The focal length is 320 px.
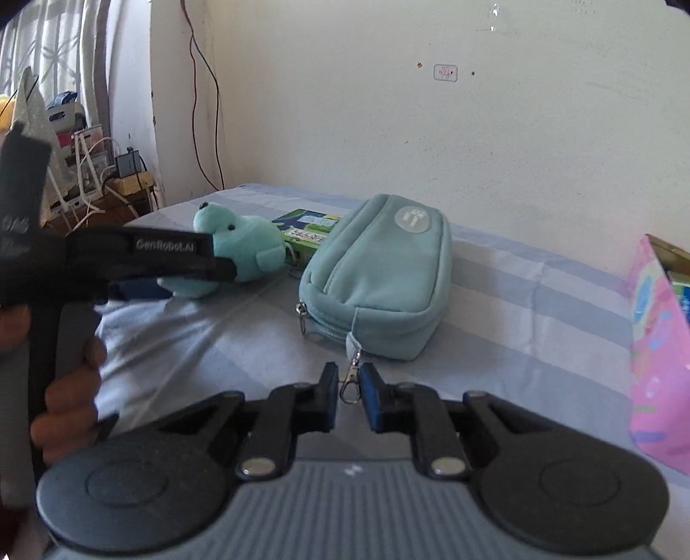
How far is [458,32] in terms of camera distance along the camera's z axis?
0.981 ft

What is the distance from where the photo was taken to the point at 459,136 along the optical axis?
382 mm

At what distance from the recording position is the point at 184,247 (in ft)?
0.503

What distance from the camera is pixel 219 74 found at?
56.2 cm

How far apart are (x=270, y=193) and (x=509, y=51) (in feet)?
1.519

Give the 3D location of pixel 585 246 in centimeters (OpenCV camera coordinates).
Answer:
(31.0, -6.8, 34.4)

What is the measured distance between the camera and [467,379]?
0.186 m

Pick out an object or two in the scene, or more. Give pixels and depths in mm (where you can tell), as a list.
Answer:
- striped bed sheet (518,276): 301 mm
- pink tin (660,345)
- teal pouch (380,276): 218 mm

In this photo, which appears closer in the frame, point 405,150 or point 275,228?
point 275,228

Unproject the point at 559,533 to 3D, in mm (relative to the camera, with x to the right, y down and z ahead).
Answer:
(33, 38, 32)

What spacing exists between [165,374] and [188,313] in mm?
67

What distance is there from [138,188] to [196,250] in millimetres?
585

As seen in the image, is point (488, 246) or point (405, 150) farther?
point (405, 150)

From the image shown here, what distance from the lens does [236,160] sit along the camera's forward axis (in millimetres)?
659

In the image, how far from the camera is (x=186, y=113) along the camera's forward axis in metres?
0.593

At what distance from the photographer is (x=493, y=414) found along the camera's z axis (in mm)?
75

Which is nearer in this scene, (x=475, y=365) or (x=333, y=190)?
(x=475, y=365)

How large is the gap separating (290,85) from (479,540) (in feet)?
2.074
